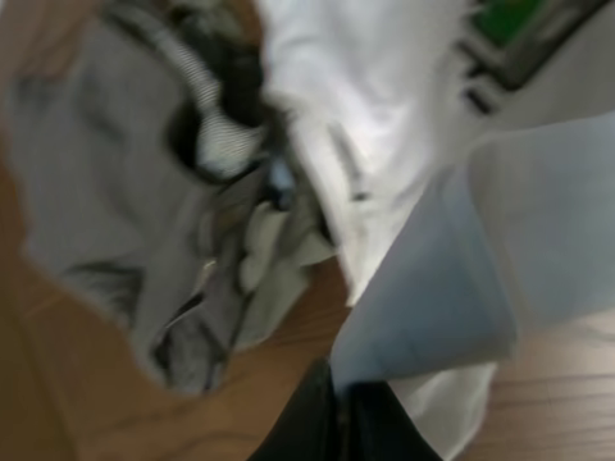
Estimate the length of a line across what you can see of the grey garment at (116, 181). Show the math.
Physical size ≈ 27.9 cm
Edge pixels: (18, 83), (242, 307)
Size in the image = sqrt((242 - 18)^2 + (307 - 83)^2) = 317 px
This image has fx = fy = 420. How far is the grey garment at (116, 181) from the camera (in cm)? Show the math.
Distance = focal length * physical size / size in the image = 420 * 27.9 / 317 = 37.0 cm
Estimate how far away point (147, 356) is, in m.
0.32
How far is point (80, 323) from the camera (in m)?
0.55
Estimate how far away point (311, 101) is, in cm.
30.7
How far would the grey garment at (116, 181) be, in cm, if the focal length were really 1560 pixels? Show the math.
Distance = focal length * physical size / size in the image = 1560 * 27.9 / 317 = 137.3 cm
